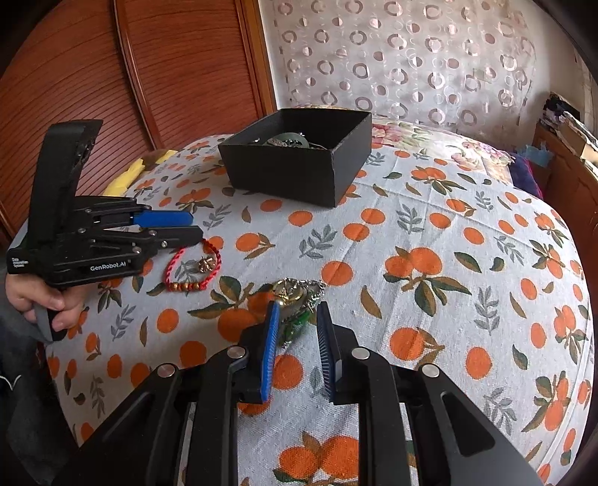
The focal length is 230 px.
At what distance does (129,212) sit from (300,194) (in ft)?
0.538

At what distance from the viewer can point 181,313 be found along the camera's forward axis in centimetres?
14.9

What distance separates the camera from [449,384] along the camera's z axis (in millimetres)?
55

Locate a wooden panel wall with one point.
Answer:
(112, 93)

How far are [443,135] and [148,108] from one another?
4.497 ft

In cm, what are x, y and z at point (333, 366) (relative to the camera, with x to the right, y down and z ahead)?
(1.2, 4.0, 7.3)

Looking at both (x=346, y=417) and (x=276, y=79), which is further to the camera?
(x=276, y=79)

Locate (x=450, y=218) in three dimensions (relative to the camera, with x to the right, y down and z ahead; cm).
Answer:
(13.7, -3.0, 17.2)

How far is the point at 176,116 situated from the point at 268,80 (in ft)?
5.026

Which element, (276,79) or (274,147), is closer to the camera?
(274,147)

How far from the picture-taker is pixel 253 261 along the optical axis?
172mm

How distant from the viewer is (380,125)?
3.356 ft

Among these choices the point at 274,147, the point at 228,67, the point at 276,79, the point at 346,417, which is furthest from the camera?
the point at 276,79

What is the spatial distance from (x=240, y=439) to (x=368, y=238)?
162 millimetres

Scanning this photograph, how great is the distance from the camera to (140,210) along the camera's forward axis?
0.176 metres

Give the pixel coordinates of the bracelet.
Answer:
(174, 260)

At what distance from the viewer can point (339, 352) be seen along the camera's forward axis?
0.255ft

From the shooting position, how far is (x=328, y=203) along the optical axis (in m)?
0.196

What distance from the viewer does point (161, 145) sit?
753 mm
